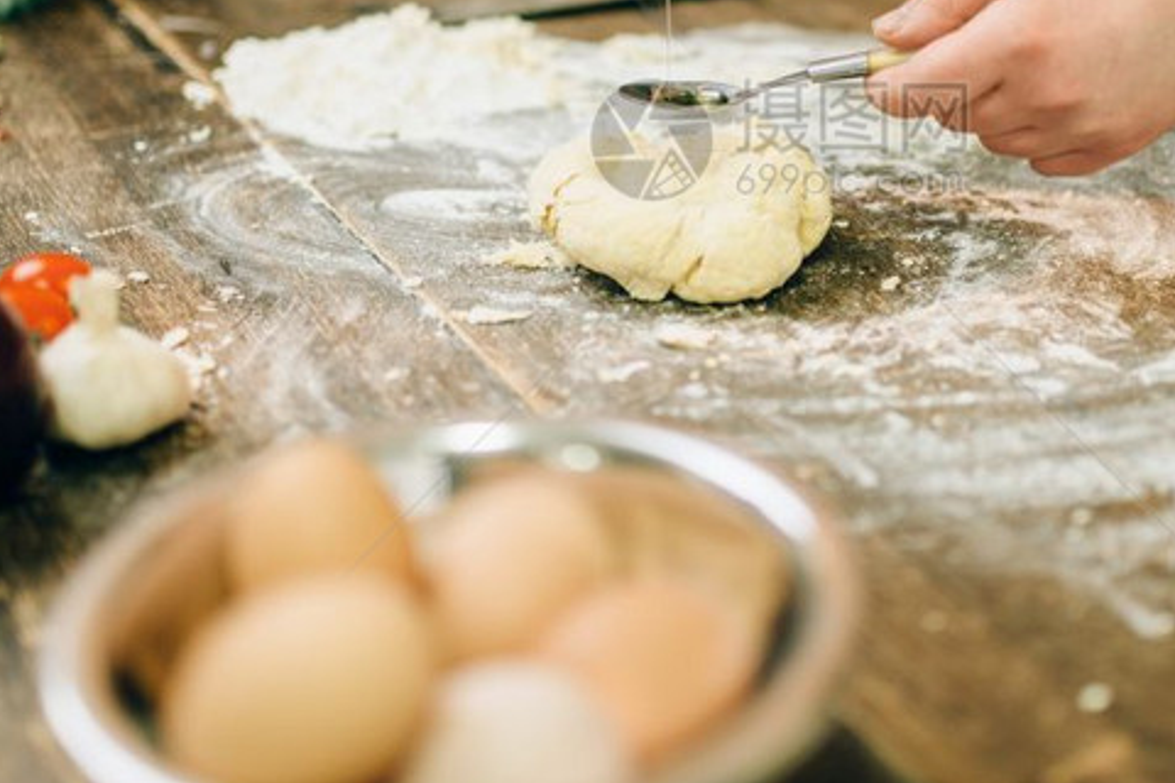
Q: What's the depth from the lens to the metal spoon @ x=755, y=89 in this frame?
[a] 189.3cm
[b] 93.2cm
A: [b]
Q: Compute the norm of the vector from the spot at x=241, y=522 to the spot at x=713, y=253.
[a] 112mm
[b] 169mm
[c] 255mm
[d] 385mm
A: [c]
